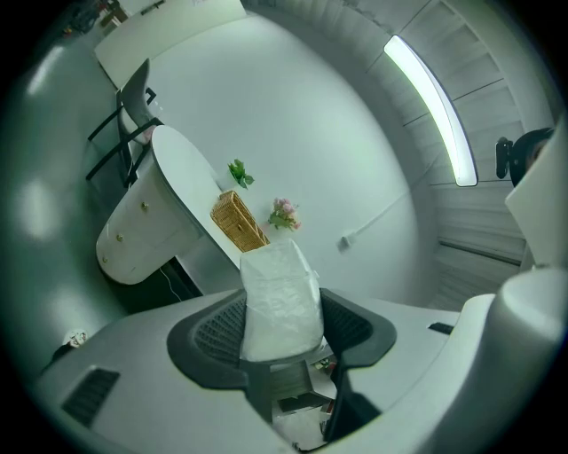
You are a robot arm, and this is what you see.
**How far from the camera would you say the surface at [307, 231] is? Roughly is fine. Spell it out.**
Forty inches.

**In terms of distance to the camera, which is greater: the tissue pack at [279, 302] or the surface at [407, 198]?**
The surface at [407, 198].

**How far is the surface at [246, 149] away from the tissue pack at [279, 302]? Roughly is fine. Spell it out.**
Forty-two inches.

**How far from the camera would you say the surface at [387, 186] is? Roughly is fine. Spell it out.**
Forty-two inches.

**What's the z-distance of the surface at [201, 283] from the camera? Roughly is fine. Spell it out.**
Forty-one inches.

